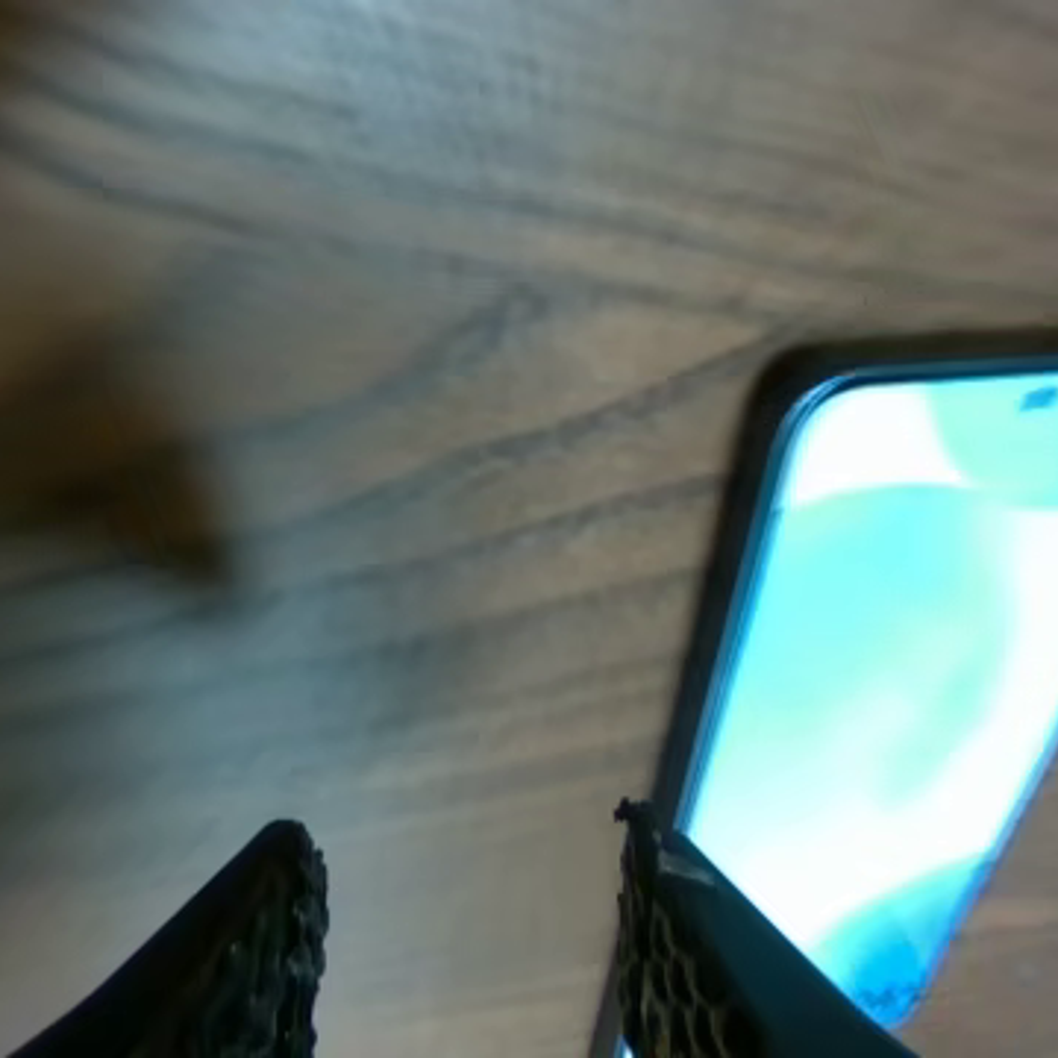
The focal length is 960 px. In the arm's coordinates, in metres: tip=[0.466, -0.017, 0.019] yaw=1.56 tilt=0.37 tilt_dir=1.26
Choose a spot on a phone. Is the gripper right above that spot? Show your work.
Phone: pixel (971, 468)
Going straight down, the gripper lands at: (382, 659)
Offset right in the picture: about 0.078 m
Offset up in the picture: about 0.020 m
Picture right, in the arm's axes = (cos(yaw), sin(yaw)) = (cos(1.56), sin(1.56)) = (0.011, 1.000)
Picture up, in the arm's axes = (-sin(yaw), cos(yaw)) = (-1.000, 0.011)
Move = offset right * picture right + offset up * picture up = 0.078 * (0.011, 1.000) + 0.020 * (-1.000, 0.011) = (-0.019, 0.078) m
Target = tip + move = (0.466, -0.017) + (-0.019, 0.078) = (0.447, 0.061) m
Length of the move = sqrt((-0.019)^2 + 0.078^2) = 0.080 m
Lined up (within 0.02 m)? 0.080 >= 0.02, so no
